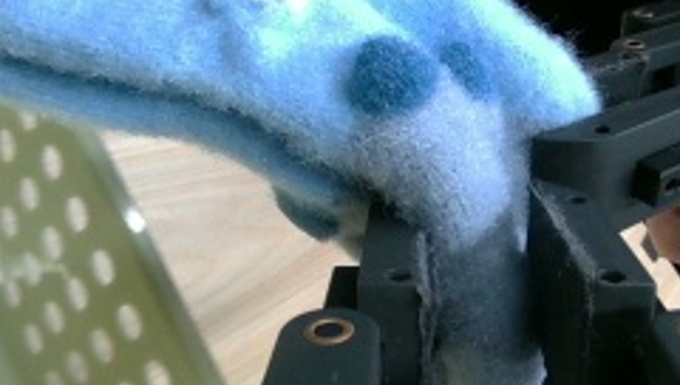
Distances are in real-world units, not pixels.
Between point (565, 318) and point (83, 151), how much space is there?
0.13 metres

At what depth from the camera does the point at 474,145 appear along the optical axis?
0.285ft

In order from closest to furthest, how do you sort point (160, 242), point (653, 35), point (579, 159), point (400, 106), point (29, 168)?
point (400, 106) → point (579, 159) → point (653, 35) → point (29, 168) → point (160, 242)

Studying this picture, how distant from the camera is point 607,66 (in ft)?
0.43

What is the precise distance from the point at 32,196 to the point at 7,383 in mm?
62

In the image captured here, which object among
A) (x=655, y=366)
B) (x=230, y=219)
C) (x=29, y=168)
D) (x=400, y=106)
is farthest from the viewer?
(x=230, y=219)

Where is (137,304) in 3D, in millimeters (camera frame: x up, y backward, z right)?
(-27, -154, -47)

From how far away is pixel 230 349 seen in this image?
9.70 inches

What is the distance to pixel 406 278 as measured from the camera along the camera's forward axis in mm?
72

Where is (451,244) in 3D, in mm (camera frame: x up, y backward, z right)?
(-7, -84, 16)

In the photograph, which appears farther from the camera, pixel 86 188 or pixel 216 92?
pixel 86 188

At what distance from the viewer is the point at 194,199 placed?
0.27 meters

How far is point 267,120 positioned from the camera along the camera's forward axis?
0.273 ft

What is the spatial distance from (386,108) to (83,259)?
0.11 metres

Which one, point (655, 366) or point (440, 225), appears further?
point (440, 225)

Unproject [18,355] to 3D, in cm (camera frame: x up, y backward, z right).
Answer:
(-4.8, -19.5, -9.4)

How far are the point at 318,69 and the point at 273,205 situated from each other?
0.713 feet

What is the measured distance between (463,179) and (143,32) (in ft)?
0.15

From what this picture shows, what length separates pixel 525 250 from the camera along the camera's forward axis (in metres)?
0.09

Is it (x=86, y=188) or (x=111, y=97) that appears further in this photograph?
(x=86, y=188)

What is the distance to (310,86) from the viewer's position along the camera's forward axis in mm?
81

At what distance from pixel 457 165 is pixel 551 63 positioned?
39 millimetres

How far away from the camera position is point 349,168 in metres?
0.09
